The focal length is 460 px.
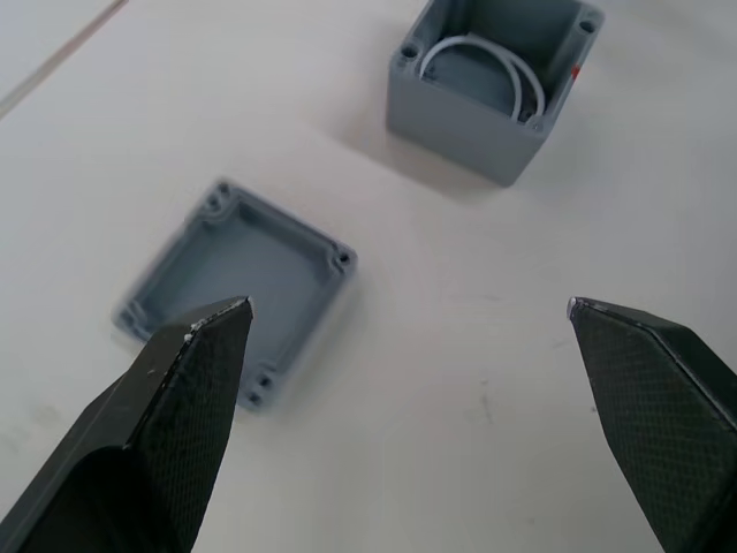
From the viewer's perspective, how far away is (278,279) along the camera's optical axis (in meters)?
0.20

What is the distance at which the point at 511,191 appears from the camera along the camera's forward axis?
221 millimetres

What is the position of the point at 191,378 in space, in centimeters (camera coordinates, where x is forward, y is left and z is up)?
(6.8, 2.7, -1.6)

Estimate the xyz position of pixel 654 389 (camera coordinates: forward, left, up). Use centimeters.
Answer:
(7.1, -4.5, -1.8)

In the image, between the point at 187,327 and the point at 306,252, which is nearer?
the point at 187,327

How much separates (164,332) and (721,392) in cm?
8.3

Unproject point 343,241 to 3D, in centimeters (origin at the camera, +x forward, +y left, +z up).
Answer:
(21.1, 1.2, 1.6)

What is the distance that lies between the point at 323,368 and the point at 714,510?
5.81 inches

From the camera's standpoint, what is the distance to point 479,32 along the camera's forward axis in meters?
0.23

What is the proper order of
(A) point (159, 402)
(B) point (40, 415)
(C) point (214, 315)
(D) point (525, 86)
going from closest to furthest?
(A) point (159, 402)
(C) point (214, 315)
(B) point (40, 415)
(D) point (525, 86)

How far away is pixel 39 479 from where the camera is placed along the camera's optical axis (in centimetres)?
5.4

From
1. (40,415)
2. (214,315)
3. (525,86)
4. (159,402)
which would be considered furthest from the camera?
(525,86)

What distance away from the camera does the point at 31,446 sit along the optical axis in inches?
7.02

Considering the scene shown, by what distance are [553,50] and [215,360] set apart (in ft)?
0.72

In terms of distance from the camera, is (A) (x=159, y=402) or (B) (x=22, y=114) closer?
(A) (x=159, y=402)

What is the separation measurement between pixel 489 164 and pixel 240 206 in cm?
11.6

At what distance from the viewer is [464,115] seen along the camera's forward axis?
0.19 m

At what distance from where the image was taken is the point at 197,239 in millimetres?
194

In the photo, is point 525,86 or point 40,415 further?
point 525,86

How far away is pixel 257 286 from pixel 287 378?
41 millimetres

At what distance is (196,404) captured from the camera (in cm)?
6.9

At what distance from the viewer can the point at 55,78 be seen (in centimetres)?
23.2
